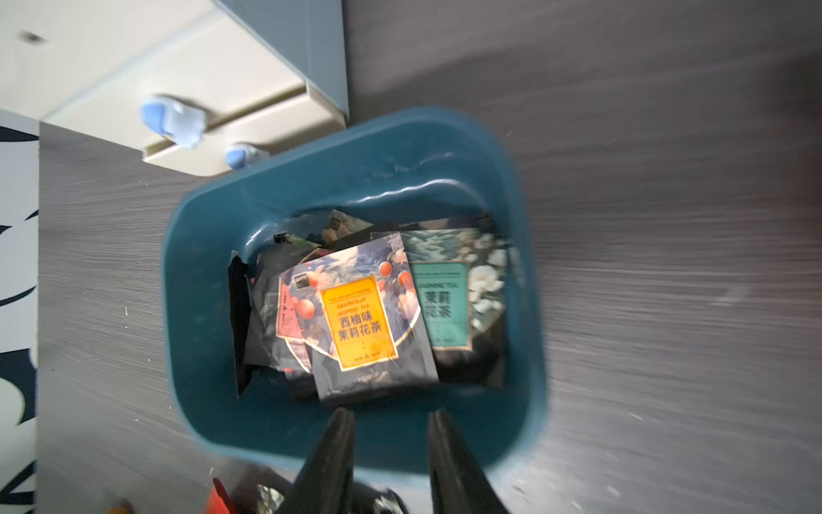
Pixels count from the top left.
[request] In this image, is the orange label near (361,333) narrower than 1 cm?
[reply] No
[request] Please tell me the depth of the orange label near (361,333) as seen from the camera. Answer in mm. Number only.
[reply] 172
